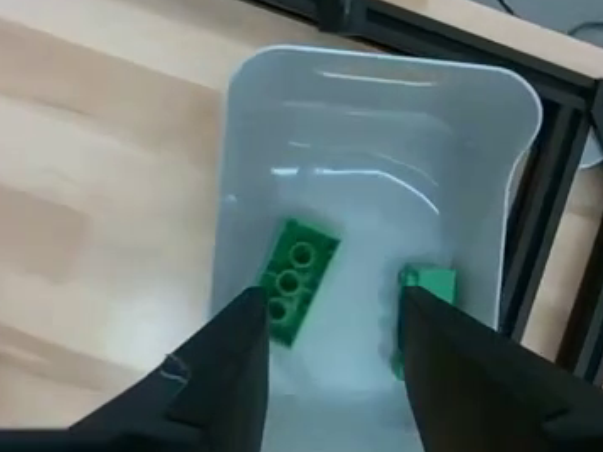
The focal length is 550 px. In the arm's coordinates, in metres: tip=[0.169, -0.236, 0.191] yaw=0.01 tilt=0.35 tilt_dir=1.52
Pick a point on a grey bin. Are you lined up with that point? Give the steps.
Grey bin: pixel (376, 143)
Spot straight below the gripper: (306, 254)
Gap right in the image ≈ 0.040 m
Gap up in the image ≈ 0.060 m
Image right, in the arm's axes = (cos(yaw), sin(yaw)) = (cos(0.01), sin(0.01)) = (1.000, 0.010)
Image up, in the arm's axes = (-sin(yaw), cos(yaw)) = (-0.010, 1.000)
Move = gap right × image right + gap up × image up = 0.040 × (1.000, 0.010) + 0.060 × (-0.010, 1.000) = (0.039, 0.060) m
Target = tip + move = (0.169, -0.236) + (0.039, 0.060) = (0.208, -0.176) m
Length of the move = √(0.039² + 0.060²) = 0.072 m
Lined up (within 0.02 m)? 0.072 ≥ 0.02, so no
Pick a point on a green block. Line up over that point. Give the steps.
Green block: pixel (305, 248)
Spot straight below the gripper: (306, 254)
Gap right in the image ≈ -0.001 m
Gap up in the image ≈ 0.003 m
Image right, in the arm's axes = (cos(yaw), sin(yaw)) = (cos(0.01), sin(0.01)) = (1.000, 0.010)
Image up, in the arm's axes = (-sin(yaw), cos(yaw)) = (-0.010, 1.000)
Move = gap right × image right + gap up × image up = -0.001 × (1.000, 0.010) + 0.003 × (-0.010, 1.000) = (-0.001, 0.003) m
Target = tip + move = (0.169, -0.236) + (-0.001, 0.003) = (0.168, -0.233) m
Length of the move = √((-0.001)² + 0.003²) = 0.003 m
Lined up before the move (within 0.02 m)? 0.003 < 0.02, so yes
